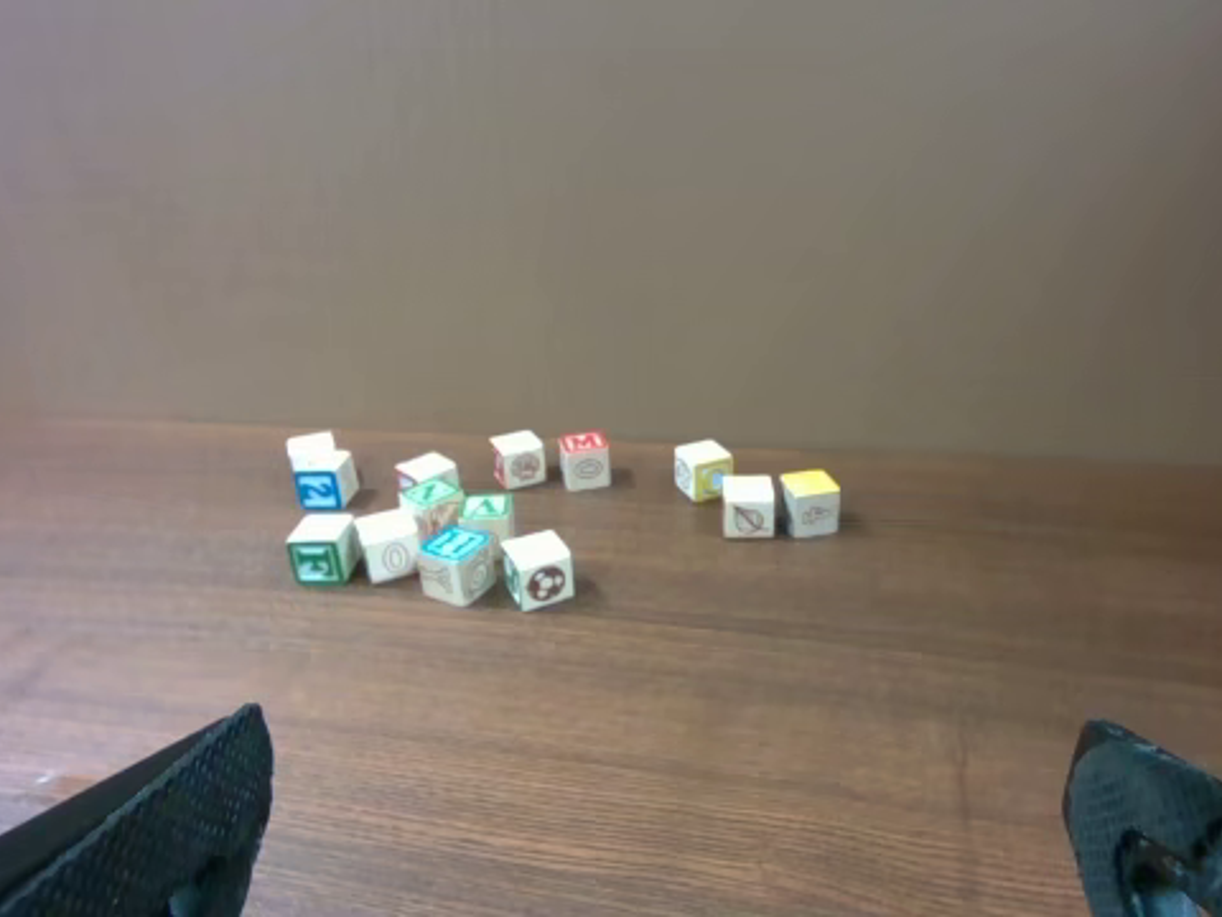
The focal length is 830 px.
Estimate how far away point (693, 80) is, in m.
0.540
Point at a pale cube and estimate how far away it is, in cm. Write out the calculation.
Location: (385, 531)
Endpoints: (382, 513), (399, 577)
Size in the image = √((399 - 382)² + (577 - 513)²) = 66 px
Actual size ≈ 3.8 cm
Depth = focal length × actual size / size in the image = 830 × 3.8 / 66 = 47.8 cm
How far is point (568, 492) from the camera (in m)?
0.570
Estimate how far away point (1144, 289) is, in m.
0.551
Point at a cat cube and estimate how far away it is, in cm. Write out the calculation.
Location: (459, 551)
Endpoints: (418, 566), (495, 566)
Size in the image = 495 - 418 = 77 px
Actual size ≈ 4.1 cm
Depth = focal length × actual size / size in the image = 830 × 4.1 / 77 = 44.2 cm
